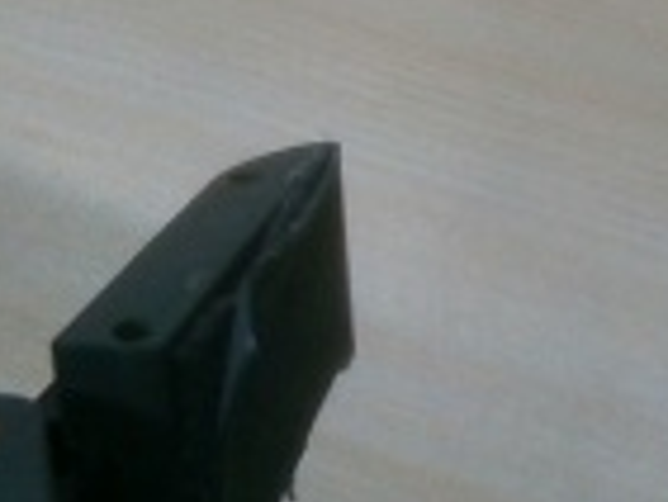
i need the depth for pixel (409, 187)
A. 16.4cm B. 24.7cm
A.
From pixel (168, 404), how far is pixel (135, 314)?
0.7cm.
Estimate how far from the lens pixel (518, 471) is.
A. 25.8cm B. 14.1cm
B.
Does pixel (490, 177) sit beyond the 9cm mark from the camera?
A. No B. Yes
B.
Which one is closer up, pixel (485, 438) or pixel (168, 404)?
A. pixel (168, 404) B. pixel (485, 438)
A.
From pixel (518, 471), how far is pixel (480, 44)?
A. 4.3cm B. 20.3cm C. 12.1cm D. 7.2cm
D.
Would pixel (480, 44) be farther from the viewpoint than pixel (135, 314)?
A. Yes B. No
A.
